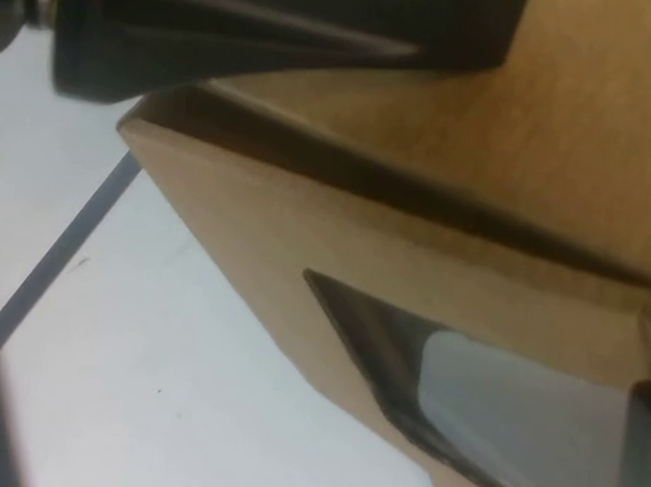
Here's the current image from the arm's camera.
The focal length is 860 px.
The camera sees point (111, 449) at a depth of 53.1 centimetres.
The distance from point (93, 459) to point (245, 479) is 11.2 centimetres.
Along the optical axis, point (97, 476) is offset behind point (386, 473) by 7.9 centimetres.
